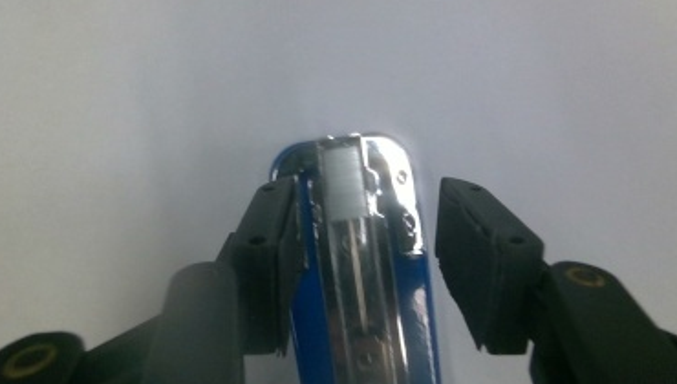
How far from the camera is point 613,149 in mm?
165

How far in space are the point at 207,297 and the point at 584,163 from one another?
16.1 centimetres

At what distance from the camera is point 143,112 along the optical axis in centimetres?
16.8

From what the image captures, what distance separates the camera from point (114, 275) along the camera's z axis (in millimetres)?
161

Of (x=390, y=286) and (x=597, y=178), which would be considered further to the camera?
(x=597, y=178)

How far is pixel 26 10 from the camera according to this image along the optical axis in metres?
0.17

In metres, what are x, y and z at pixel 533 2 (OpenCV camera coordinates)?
(0.085, -0.082, 0.171)

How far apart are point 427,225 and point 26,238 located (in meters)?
0.17

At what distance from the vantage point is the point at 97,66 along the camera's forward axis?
17.0 centimetres

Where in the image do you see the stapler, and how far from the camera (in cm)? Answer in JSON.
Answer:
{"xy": [361, 267], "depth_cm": 13.0}

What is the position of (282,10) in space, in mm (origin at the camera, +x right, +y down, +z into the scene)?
(-24, -80, 172)

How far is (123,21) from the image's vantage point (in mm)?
172

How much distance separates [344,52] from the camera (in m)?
0.17

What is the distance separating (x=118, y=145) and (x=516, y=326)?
0.16 m

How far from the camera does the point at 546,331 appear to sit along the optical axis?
0.07m

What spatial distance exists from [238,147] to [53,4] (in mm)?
107

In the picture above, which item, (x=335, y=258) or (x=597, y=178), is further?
(x=597, y=178)
